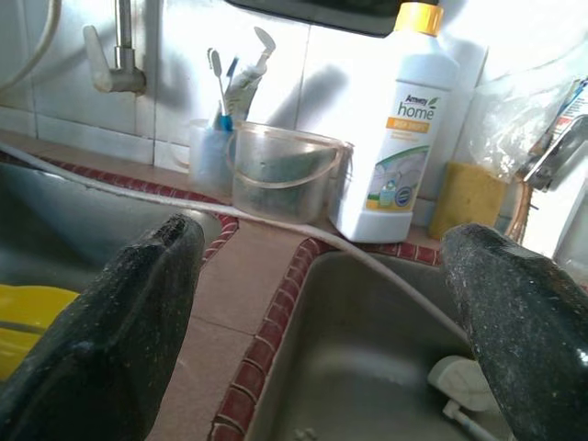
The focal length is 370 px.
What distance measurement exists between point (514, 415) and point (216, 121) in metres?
0.386

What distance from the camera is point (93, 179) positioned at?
1.472 feet

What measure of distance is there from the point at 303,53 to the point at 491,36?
7.95 inches

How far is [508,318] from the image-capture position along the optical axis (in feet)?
0.238

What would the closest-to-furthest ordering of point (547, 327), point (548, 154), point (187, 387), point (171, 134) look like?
point (547, 327) → point (187, 387) → point (548, 154) → point (171, 134)

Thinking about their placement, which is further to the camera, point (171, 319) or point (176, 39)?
point (176, 39)

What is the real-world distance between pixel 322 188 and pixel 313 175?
0.020 metres

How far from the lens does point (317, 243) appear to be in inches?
14.80

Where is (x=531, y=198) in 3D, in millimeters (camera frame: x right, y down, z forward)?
(241, -15, 370)

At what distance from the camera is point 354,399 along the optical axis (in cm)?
39.2

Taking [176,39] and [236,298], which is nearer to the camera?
[236,298]

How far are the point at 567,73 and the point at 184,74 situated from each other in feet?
1.340

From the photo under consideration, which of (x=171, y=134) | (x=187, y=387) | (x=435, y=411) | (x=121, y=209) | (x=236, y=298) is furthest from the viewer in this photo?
(x=171, y=134)

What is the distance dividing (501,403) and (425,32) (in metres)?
0.333

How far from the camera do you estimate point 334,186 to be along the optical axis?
396 mm

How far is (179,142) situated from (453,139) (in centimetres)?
34.7

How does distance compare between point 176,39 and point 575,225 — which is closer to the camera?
point 575,225

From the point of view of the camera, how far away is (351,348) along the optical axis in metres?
0.423

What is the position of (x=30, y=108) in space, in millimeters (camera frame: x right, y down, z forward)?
(-378, -151, 530)

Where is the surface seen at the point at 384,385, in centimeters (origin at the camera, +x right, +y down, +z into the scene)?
(10.3, 19.2, 41.1)

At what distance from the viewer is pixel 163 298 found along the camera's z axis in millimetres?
71

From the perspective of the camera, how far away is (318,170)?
0.368 metres

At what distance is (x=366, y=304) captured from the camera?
1.317ft
